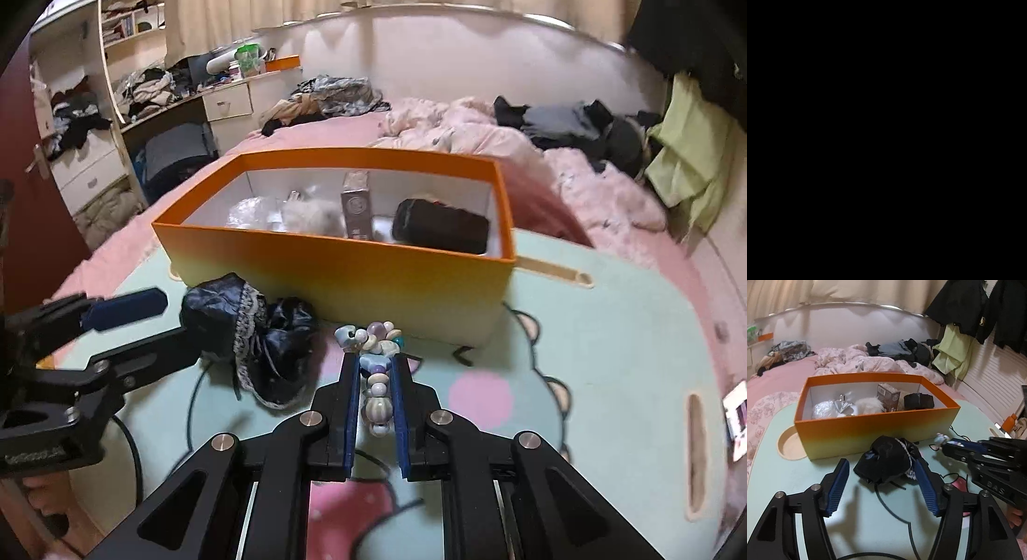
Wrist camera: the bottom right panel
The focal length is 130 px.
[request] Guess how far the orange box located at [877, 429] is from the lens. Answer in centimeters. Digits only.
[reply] 15.3
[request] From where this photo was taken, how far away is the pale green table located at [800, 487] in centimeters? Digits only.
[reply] 11.7
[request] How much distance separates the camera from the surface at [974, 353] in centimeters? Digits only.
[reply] 82.3
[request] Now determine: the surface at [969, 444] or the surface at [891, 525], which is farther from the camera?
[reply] surface at [969, 444]
